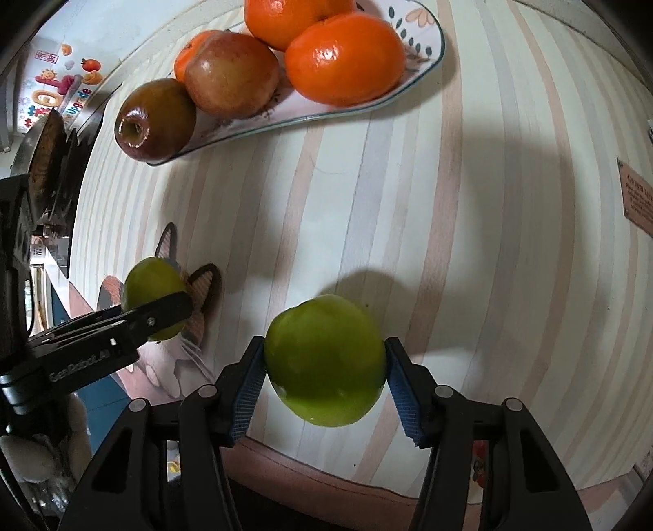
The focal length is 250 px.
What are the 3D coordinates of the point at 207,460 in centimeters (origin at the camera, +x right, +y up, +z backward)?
(-3.0, -4.6, -4.6)

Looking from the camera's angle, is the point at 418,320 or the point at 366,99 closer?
the point at 366,99

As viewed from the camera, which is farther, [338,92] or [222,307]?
[222,307]

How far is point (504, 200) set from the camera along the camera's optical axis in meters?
0.107

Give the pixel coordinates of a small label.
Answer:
(639, 200)

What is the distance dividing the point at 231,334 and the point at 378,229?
0.118 metres

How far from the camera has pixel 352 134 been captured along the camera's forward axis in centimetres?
13.5

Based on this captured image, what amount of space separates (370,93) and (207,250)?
148 millimetres

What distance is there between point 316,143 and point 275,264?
0.080m

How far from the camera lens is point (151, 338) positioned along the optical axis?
0.130m

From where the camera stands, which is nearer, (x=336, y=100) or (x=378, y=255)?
(x=336, y=100)

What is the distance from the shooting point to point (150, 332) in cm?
11.8

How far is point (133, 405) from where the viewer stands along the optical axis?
6.0 centimetres

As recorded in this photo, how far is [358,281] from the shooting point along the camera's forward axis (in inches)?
5.33

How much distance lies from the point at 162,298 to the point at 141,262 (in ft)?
0.146

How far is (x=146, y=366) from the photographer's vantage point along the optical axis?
0.207 metres

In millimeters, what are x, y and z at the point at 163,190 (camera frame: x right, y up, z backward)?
(-152, 83, -193)

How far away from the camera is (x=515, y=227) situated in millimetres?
106
